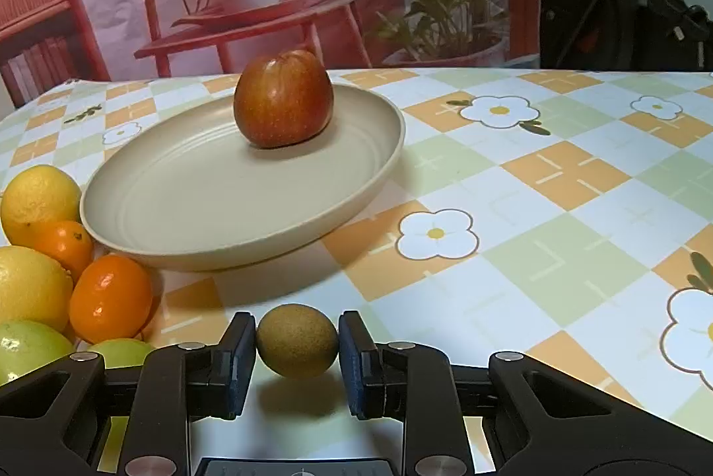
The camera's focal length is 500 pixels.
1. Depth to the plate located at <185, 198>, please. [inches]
Roughly 11.8 inches
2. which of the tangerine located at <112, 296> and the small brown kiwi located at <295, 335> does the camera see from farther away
The tangerine
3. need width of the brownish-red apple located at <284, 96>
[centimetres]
Roughly 6.4 centimetres
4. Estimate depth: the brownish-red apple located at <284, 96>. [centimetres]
Roughly 29.9 centimetres
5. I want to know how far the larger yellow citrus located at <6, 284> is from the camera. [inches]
Roughly 7.3 inches
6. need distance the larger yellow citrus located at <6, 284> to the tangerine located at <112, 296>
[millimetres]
Roughly 50 millimetres
